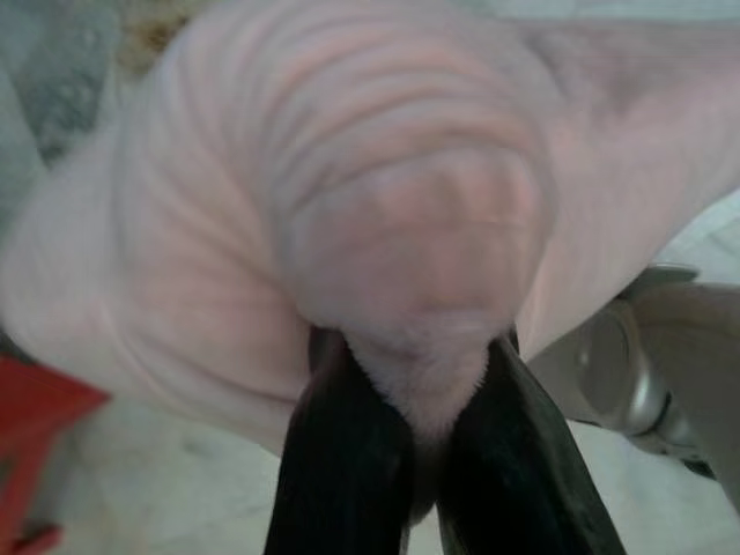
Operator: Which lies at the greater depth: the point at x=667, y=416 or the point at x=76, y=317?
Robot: the point at x=667, y=416
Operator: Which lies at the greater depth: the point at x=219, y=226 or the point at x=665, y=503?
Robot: the point at x=665, y=503
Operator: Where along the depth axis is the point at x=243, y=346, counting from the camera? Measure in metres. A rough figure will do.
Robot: ~0.10 m
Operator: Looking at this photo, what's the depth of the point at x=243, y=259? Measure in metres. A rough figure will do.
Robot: ~0.10 m
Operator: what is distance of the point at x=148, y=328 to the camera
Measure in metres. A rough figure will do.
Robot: ~0.11 m
